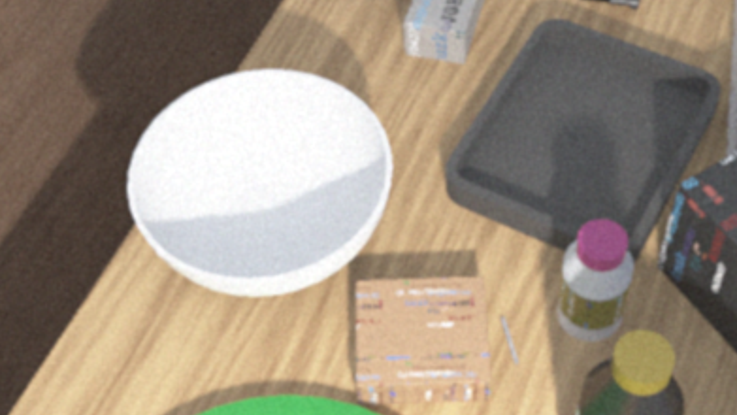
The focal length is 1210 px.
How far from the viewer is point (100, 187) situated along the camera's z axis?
1.19 m

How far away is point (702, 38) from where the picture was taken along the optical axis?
0.94 m

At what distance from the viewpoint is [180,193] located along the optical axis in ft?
2.81

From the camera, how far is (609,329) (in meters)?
0.79

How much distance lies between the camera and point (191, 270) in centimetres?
76.5

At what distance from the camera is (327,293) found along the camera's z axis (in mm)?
827

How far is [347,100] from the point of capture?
844 millimetres

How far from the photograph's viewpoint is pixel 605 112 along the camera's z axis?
2.951 feet
